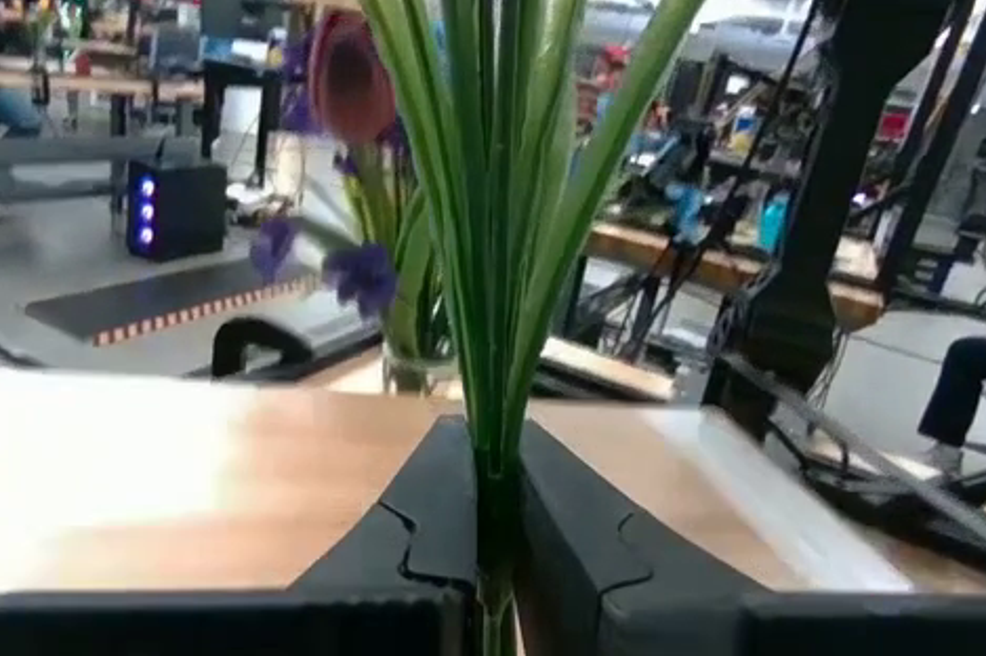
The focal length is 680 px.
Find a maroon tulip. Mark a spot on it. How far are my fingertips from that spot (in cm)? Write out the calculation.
Where the fingertips would meet: at (497, 457), depth ≈ 11.0 cm
Maroon tulip: at (352, 97), depth ≈ 25.4 cm
Ahead = object depth - fingertip depth = 25.4 - 11.0 = 14.4 cm
Right of the fingertips ≈ -4.1 cm
Down from the fingertips ≈ -10.9 cm
Distance = √(ahead² + right² + down²) = √(14.4² + (-4.1)² + (-10.9)²) = 18.5 cm
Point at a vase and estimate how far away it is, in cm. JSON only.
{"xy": [421, 377], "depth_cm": 38.3}
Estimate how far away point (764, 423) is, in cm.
61.7
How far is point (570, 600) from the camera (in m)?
0.065
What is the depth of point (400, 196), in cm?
31.9
